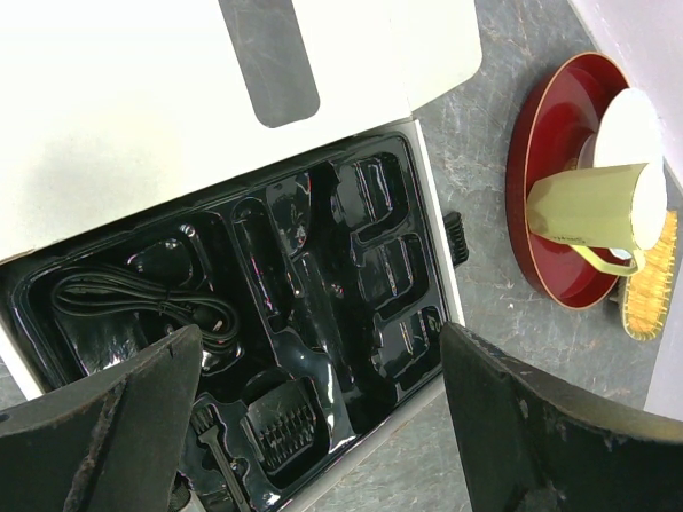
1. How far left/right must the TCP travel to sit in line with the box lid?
9.7 cm to the left
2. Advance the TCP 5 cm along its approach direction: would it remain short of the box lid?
Yep
